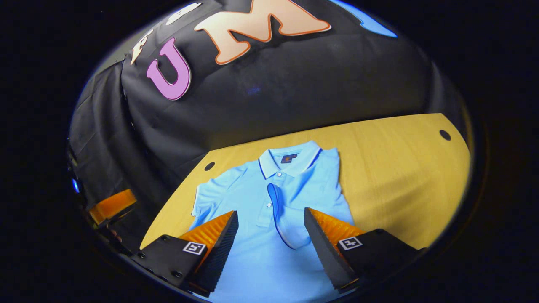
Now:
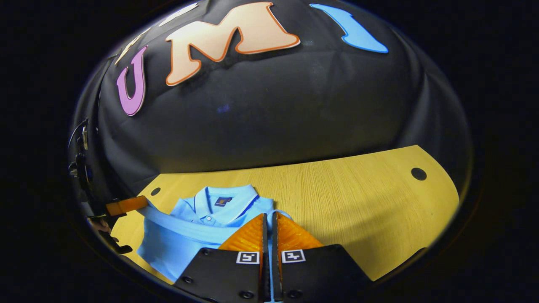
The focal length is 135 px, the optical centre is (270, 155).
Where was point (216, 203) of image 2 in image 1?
[282, 161]
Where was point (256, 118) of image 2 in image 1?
[309, 86]
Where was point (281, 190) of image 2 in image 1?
[340, 143]
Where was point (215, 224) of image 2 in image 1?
[287, 178]
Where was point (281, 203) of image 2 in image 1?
[343, 153]
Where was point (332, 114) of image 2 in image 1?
[368, 83]
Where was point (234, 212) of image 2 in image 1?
[303, 165]
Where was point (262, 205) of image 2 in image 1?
[328, 154]
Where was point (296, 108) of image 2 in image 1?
[341, 78]
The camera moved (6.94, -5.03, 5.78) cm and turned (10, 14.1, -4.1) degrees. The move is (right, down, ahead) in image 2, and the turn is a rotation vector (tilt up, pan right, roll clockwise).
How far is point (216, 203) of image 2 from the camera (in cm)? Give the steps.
In image 1: (282, 161)
Lens distortion: too large to triangulate
Depth ≈ 28.1 cm
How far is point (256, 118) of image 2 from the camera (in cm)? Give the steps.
In image 1: (309, 86)
Lens distortion: too large to triangulate
Depth ≈ 30.5 cm
